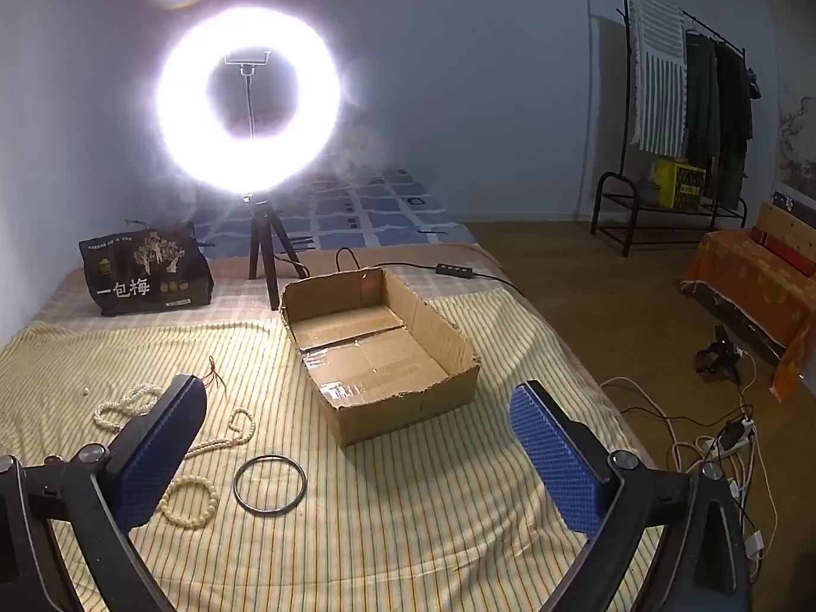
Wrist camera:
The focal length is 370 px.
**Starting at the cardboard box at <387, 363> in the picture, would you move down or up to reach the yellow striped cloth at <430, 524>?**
down

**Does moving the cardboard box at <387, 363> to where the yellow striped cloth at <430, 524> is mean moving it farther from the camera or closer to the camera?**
closer

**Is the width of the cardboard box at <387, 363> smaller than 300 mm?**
Yes

